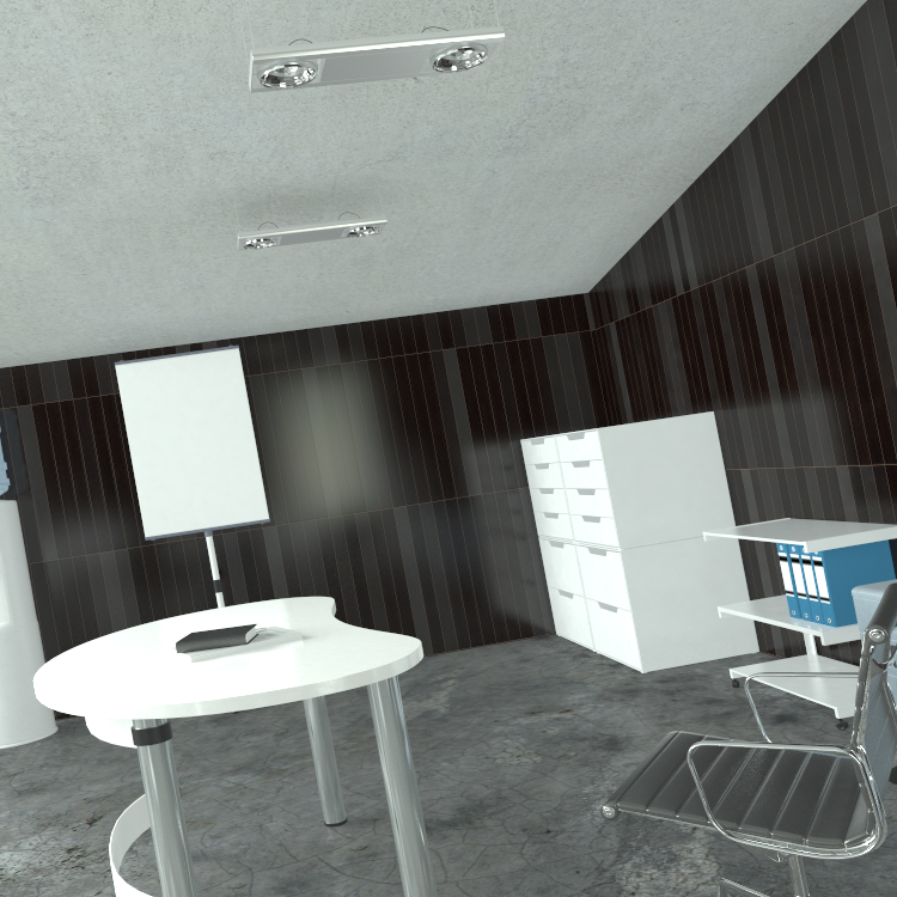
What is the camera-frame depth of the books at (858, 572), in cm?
379.9
